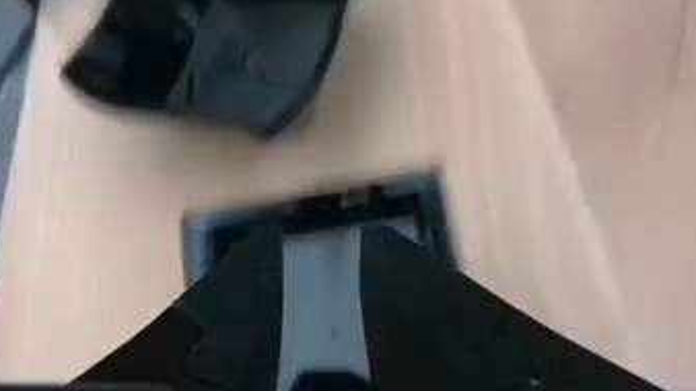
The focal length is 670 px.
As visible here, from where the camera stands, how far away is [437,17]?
230 mm

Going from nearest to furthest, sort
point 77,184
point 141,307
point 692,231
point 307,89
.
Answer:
point 307,89
point 141,307
point 77,184
point 692,231

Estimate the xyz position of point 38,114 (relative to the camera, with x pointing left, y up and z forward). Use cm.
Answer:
(12.6, 3.3, 25.6)

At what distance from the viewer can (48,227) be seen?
0.750 feet

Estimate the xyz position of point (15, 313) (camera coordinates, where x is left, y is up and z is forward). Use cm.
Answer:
(11.2, -4.0, 21.5)

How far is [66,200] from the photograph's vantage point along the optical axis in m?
0.232

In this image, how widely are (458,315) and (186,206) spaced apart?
0.159 m

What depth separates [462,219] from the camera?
195 mm

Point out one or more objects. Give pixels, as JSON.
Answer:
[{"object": "small square glossy black plate", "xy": [311, 202]}]

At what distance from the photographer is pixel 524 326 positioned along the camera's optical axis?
0.074 metres

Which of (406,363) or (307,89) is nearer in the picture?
(406,363)

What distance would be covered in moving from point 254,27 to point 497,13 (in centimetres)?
8.6

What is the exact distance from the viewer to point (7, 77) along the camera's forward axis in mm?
1935

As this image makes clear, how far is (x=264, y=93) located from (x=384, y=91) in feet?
0.129

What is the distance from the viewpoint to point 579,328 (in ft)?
0.571

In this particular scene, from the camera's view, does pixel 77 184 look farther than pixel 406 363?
Yes

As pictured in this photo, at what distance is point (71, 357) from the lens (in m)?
0.204

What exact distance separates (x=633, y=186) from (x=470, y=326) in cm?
29.5
